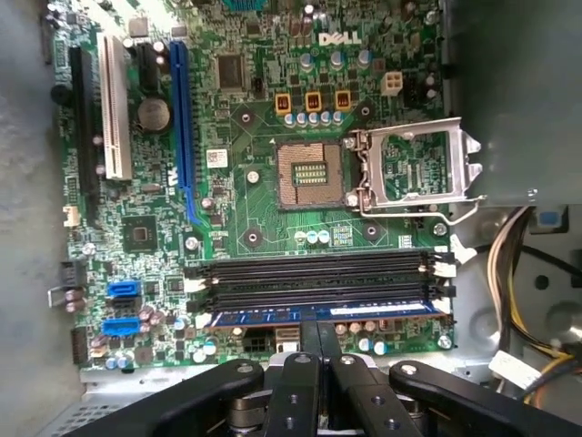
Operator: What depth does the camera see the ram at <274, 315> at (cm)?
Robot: 21 cm
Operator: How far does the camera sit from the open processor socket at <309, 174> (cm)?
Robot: 23 cm
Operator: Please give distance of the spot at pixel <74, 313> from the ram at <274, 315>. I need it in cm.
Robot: 13 cm
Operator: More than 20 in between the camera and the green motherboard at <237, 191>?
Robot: No
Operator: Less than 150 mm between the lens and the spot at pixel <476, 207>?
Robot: No
